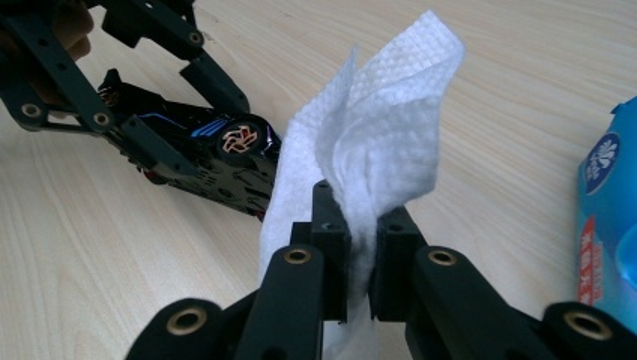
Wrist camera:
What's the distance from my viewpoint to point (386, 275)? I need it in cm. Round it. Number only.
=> 8
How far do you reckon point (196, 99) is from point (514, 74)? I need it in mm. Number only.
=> 258
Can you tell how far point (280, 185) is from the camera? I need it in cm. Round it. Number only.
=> 11
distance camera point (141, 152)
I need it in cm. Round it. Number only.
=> 15
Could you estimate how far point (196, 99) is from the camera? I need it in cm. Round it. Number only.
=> 28
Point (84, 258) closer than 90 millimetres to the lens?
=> no
